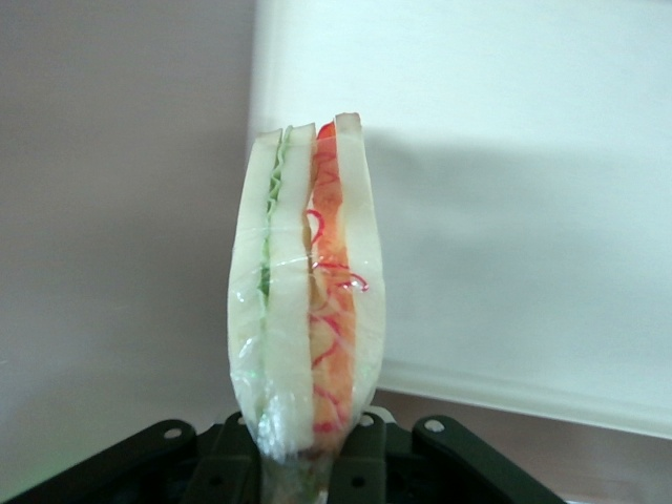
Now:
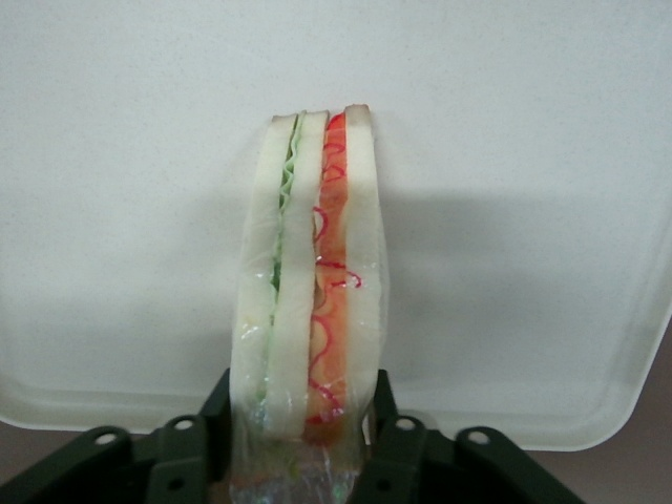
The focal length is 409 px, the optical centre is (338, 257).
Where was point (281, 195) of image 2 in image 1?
moved
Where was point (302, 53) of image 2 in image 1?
[568, 107]
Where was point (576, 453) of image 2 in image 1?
out of view
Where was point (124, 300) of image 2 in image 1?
hidden
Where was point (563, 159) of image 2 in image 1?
out of view
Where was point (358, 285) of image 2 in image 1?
moved
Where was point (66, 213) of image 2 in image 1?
hidden
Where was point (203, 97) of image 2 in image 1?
[476, 135]
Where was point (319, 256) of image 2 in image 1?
moved
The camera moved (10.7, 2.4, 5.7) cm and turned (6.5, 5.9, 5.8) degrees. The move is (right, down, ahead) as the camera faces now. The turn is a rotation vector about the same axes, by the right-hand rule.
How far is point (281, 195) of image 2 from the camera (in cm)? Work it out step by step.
Match in image 1: it moved, so can't triangulate
Estimated depth ≈ 15.0 cm
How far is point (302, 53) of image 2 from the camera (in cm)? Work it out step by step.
Match in image 1: (568, 107)
Lens distortion: small
Without the rotation = (568, 107) rotated by (-6.5, -5.9, -5.8) degrees = (496, 145)
Disparity in x = 496 - 302 = 194 px
Pixels from centre = 496 - 338 = 158 px
Depth = (focal length × move right - pixels from centre × move ahead) / disparity = (409 × 10.7 - 158 × 5.7) / 194 = (4376.3 - 900.6) / 194 = 3475.7 / 194 = 17.9 cm
